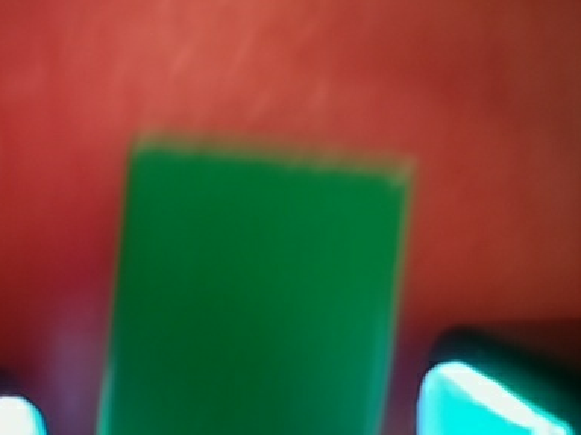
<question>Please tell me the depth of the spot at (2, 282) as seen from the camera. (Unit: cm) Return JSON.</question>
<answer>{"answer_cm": 7.0}</answer>
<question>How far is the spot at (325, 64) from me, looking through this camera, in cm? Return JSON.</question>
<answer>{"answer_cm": 7.5}</answer>
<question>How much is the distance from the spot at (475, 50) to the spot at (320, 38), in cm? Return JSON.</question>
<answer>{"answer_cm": 2.5}</answer>
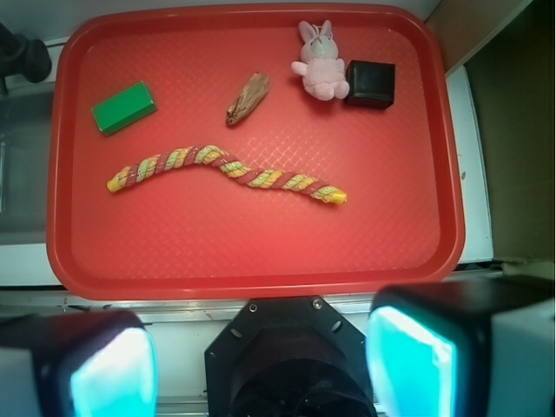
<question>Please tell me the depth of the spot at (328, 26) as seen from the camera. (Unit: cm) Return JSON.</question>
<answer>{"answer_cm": 28.8}</answer>
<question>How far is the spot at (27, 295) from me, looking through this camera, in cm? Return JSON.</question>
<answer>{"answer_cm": 27.2}</answer>
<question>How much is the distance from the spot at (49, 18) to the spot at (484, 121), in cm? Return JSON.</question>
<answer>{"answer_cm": 48.8}</answer>
